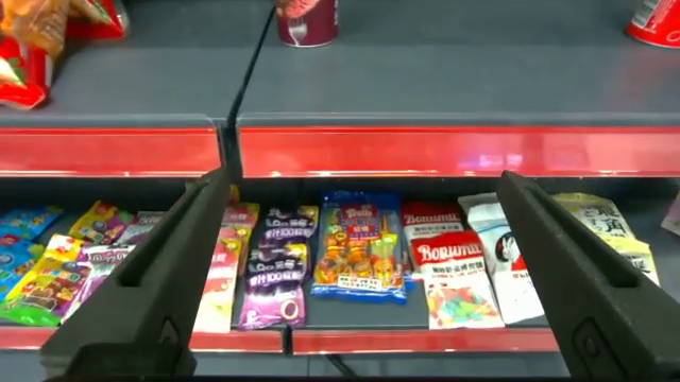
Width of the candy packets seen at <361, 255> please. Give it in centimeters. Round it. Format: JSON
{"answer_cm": 15}

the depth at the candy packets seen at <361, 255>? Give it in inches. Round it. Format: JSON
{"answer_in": 24}

